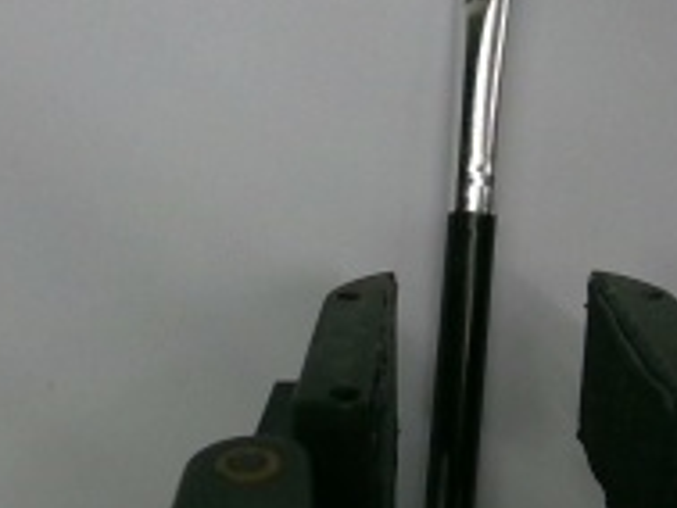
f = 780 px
[request] distance from camera to the brush?
[reply] Roughly 120 millimetres from the viewpoint.
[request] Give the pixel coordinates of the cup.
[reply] No cup in view, so I can't say.
